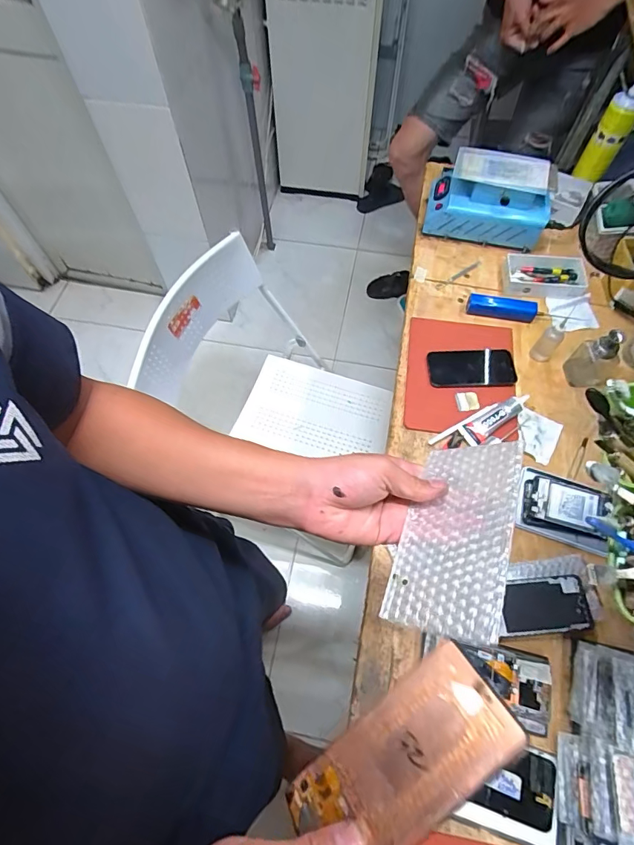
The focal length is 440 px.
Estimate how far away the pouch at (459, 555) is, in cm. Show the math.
Opposite edges: (480, 444), (455, 640)
Physical size ≈ 15.8 cm
Apparent size = √((480 - 455)² + (640 - 444)²) = 198 px
Distance from the camera = focal length · physical size / apparent size = 440 · 15.8 / 198 = 35.1 cm
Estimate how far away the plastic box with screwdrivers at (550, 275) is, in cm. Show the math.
Opposite edges: (502, 274), (588, 281)
Physical size ≈ 18.3 cm
Apparent size = √((588 - 502)² + (281 - 274)²) = 86 px
Distance from the camera = focal length · physical size / apparent size = 440 · 18.3 / 86 = 93.6 cm
